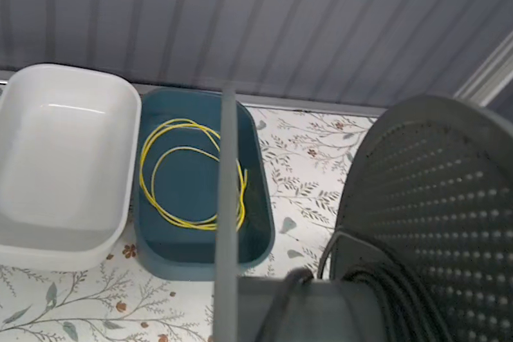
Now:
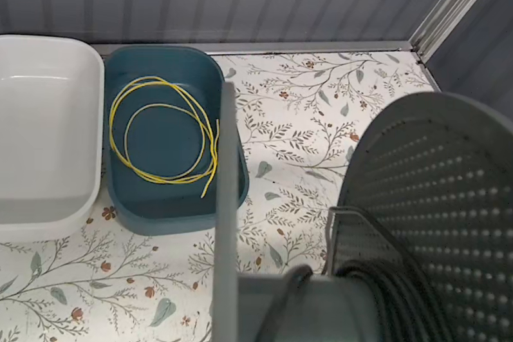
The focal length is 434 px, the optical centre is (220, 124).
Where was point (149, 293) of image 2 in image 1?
[162, 341]
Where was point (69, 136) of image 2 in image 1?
[98, 168]
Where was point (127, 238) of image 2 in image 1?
[145, 280]
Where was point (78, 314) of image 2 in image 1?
out of view
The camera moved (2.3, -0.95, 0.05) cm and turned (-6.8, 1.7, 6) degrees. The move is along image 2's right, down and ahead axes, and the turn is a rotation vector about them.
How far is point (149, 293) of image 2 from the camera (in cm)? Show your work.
Match in image 1: (162, 341)
Lens distortion: small, but non-square pixels can throw off triangulation
Depth by eye ≈ 48.2 cm
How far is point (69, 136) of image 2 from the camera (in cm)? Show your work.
Match in image 1: (98, 168)
Lens distortion: small
With the camera's turn undone = (98, 168) rotated by (6.8, -1.7, -6) degrees = (87, 130)
Parallax in x = 87 - 69 = 18 px
Pixels from centre = 87 - 220 = -133 px
Depth = (focal length × move right - pixels from centre × move ahead) / parallax = (434 × 2.3 - (-133) × 0.05) / 18 = (998.2 - (-6.65)) / 18 = 1004.85 / 18 = 55.8 cm
